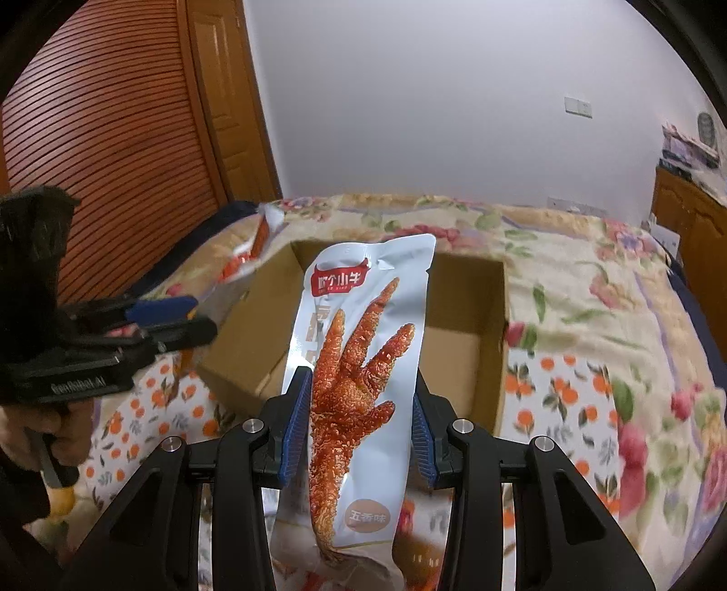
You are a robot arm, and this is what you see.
| nearer of point (x=348, y=142) and point (x=562, y=192) | point (x=562, y=192) |
| range point (x=351, y=165) to point (x=238, y=358) (m) | 1.62 |
| nearer item, point (x=238, y=358) vs point (x=216, y=389) | point (x=216, y=389) |
| distance camera to point (x=351, y=165) (m) | 1.64 |
